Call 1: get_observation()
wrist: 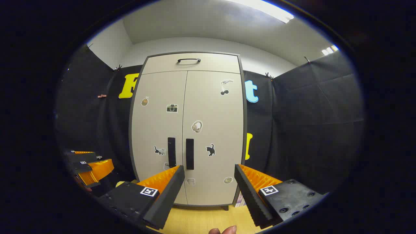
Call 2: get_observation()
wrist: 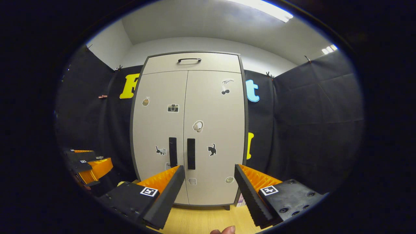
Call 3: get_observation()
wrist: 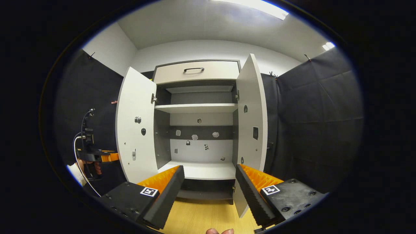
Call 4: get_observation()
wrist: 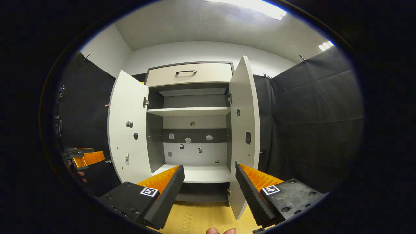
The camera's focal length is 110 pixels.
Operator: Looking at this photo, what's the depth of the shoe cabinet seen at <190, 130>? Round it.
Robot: 0.25 meters
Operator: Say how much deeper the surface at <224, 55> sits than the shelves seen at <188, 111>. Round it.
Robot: 0.28 meters
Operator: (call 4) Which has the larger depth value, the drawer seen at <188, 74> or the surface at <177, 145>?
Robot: the surface at <177, 145>
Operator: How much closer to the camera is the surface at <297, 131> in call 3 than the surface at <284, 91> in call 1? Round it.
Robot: 0.60 meters
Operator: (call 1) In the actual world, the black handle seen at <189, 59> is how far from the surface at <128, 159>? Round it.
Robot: 0.98 meters
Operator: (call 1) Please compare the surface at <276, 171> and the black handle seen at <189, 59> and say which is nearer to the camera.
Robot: the black handle seen at <189, 59>
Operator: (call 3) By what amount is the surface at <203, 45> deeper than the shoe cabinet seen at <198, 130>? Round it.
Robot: 0.20 meters
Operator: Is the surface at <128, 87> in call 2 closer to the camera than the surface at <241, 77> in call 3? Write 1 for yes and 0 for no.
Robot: 0
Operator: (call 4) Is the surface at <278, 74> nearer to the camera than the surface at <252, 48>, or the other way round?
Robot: the surface at <278, 74>
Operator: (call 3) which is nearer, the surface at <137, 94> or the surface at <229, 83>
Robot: the surface at <137, 94>
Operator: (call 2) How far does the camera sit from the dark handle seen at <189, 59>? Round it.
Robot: 0.43 meters
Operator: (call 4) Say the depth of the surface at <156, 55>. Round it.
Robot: 0.38 meters
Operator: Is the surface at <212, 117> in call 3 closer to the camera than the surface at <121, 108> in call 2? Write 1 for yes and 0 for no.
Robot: 1
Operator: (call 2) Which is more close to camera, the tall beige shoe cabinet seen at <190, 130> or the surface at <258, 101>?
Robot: the tall beige shoe cabinet seen at <190, 130>
